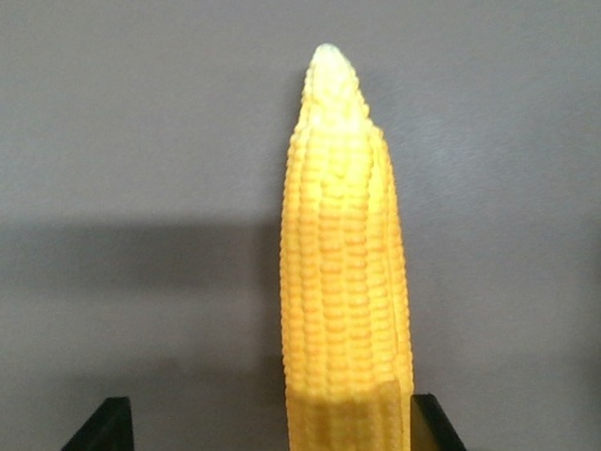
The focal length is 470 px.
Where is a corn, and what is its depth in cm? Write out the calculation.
Location: (346, 302)
Edge pixels: (281, 288), (405, 279)
Apparent size = sqrt((405 - 281)^2 + (288 - 279)^2) = 124 px
Real size ≈ 4.4 cm
Depth = focal length * real size / apparent size = 470 * 4.4 / 124 = 16.7 cm
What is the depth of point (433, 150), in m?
0.190
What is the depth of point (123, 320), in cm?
19.0
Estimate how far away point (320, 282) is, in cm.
15.6
